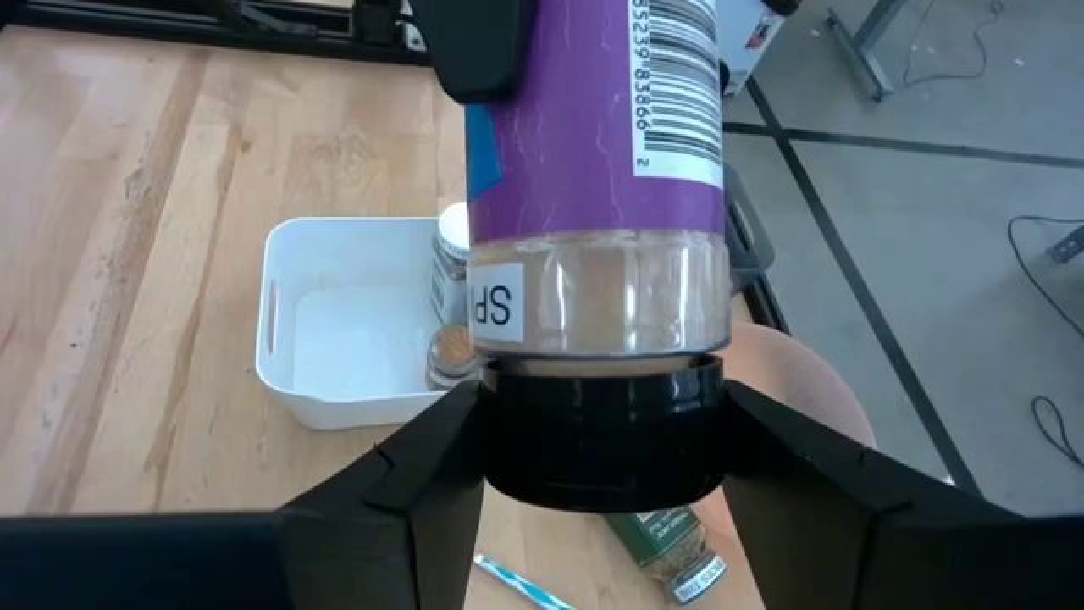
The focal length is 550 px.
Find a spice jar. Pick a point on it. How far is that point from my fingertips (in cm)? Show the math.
Where the fingertips would meet: pixel (597, 401), depth ≈ 10.9 cm
Spice jar: pixel (664, 536), depth ≈ 36.2 cm
Ahead = object depth − fingertip depth = 36.2 − 10.9 = 25.3 cm
Right of the fingertips ≈ 6.9 cm
Down from the fingertips ≈ 13.3 cm
Total distance = √(ahead² + right² + down²) = √(25.3² + 6.9² + 13.3²) = 29.4 cm
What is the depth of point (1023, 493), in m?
1.548
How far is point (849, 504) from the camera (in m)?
0.062
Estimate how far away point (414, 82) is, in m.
0.632
